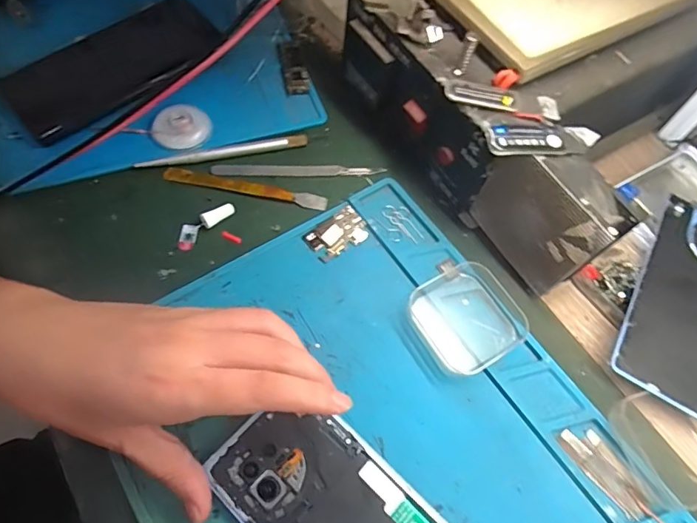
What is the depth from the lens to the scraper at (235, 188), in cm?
34.6
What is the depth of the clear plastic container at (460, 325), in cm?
29.8
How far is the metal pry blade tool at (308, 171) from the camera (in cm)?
35.5
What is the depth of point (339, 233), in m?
0.327
